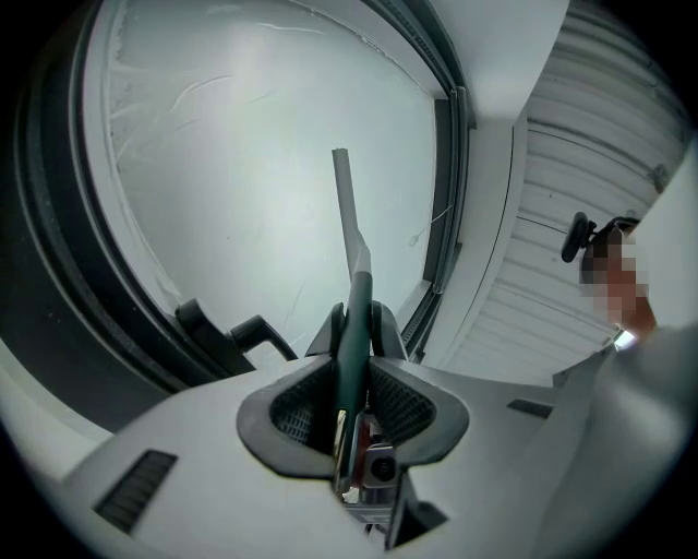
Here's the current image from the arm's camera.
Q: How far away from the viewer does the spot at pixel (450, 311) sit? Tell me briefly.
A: 5.3 ft.
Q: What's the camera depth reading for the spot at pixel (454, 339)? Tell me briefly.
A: The spot at pixel (454, 339) sits about 5.9 ft away.
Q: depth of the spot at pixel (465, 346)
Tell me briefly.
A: Looks like 6.1 ft.
